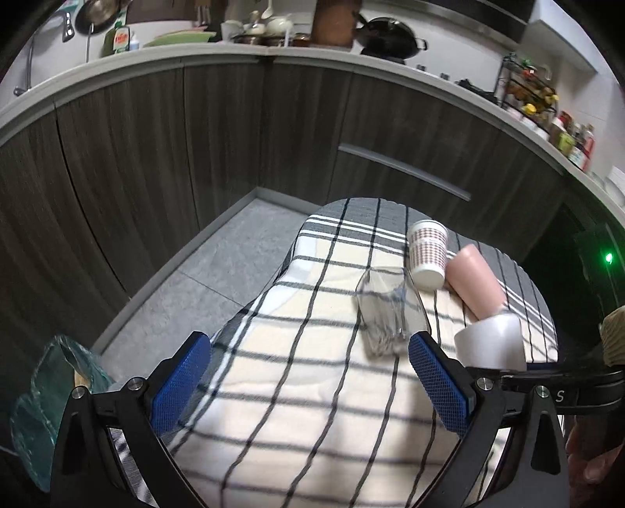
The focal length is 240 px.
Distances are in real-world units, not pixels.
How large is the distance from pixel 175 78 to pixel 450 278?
32.46 inches

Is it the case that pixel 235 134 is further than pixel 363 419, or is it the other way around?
pixel 235 134

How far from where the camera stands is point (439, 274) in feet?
0.994

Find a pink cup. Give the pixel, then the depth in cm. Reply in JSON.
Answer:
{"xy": [475, 281], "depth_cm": 29.6}

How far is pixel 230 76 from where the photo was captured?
634 mm

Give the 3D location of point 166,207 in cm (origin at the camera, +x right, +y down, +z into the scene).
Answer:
(-47.9, -19.0, 68.3)

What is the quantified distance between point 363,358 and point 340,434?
0.297 ft

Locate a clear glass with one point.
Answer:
(391,309)

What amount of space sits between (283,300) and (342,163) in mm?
841

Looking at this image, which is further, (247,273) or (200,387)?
(247,273)

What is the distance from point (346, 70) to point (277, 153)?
51.2 cm

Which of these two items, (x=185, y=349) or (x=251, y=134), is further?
(x=251, y=134)

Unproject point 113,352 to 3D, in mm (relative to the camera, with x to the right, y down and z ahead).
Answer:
(-690, 310, 592)

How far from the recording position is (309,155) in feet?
3.267

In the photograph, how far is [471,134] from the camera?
0.644 meters

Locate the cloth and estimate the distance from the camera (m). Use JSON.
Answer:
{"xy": [296, 371], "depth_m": 0.232}

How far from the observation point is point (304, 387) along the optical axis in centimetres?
22.1

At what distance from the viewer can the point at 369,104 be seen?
29.33 inches

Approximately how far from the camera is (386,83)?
662 millimetres

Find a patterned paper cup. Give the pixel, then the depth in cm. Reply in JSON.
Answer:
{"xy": [428, 254], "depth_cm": 31.7}

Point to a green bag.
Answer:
(50, 391)

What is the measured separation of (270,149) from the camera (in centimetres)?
104.8
